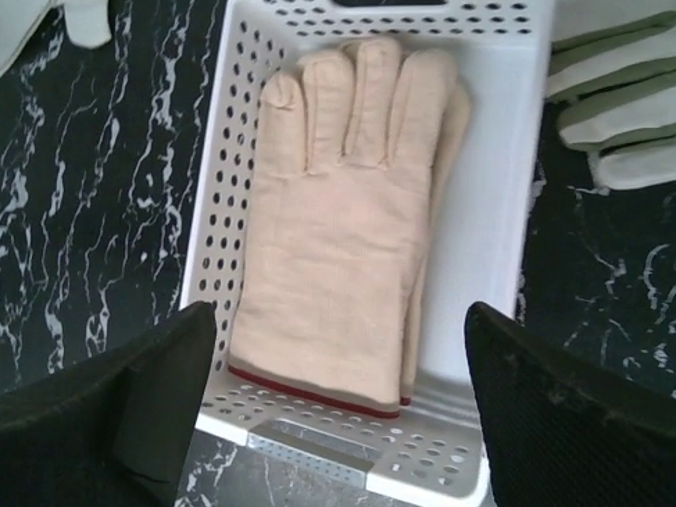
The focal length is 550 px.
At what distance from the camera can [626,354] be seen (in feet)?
1.093

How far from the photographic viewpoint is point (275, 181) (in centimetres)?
39.2

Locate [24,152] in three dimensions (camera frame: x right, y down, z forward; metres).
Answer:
(-0.315, -0.102, 0.546)

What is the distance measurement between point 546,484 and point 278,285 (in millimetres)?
309

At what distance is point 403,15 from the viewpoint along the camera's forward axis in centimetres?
34.9

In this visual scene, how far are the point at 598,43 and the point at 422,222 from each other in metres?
0.160

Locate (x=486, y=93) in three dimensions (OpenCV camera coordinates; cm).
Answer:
(10.1, -10.9, 36.5)

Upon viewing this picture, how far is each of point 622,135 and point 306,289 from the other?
22.6cm

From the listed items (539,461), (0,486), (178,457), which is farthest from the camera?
(178,457)

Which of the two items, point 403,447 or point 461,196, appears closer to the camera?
point 403,447

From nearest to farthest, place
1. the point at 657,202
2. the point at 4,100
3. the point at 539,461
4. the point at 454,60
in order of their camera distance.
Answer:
the point at 539,461 → the point at 657,202 → the point at 454,60 → the point at 4,100

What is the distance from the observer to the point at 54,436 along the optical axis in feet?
0.225

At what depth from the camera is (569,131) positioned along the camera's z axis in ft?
1.125

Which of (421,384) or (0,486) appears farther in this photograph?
(421,384)

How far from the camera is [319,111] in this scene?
382 mm

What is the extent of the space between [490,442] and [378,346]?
0.228 metres

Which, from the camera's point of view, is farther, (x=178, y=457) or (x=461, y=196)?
(x=461, y=196)

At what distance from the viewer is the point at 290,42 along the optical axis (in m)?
0.411

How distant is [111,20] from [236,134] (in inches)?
9.45

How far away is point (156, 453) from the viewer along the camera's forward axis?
0.103 meters

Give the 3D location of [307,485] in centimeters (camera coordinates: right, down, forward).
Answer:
(-2.3, 17.3, 41.0)

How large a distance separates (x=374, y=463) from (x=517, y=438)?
0.758 ft

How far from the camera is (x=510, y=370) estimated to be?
0.356 feet
